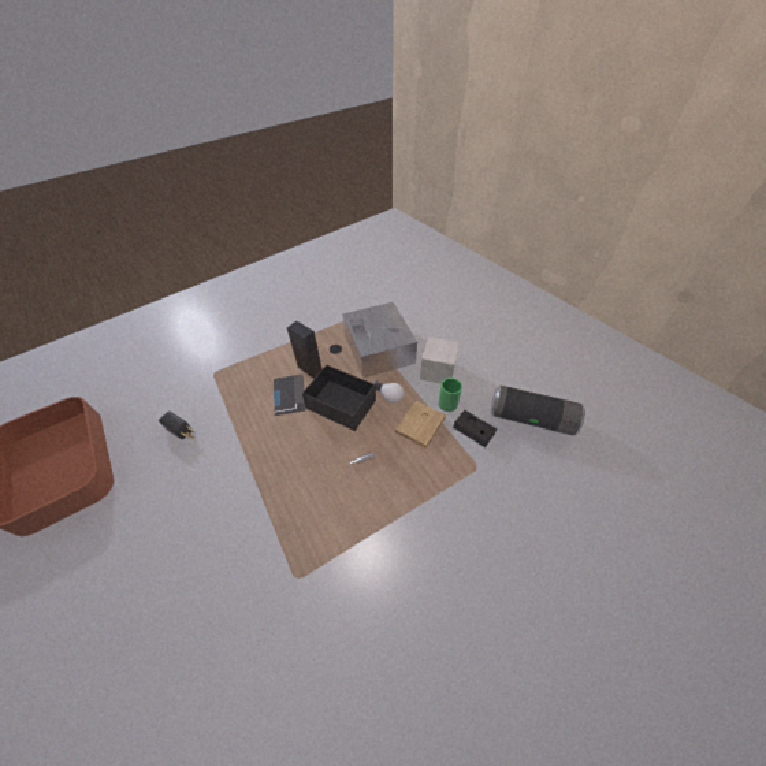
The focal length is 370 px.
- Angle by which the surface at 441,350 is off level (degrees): 0
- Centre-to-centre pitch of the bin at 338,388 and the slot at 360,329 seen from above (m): 0.134
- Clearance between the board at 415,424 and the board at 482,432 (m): 0.019
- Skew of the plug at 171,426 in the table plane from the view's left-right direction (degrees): 31
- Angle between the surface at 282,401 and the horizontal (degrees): 0
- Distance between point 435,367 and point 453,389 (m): 0.049
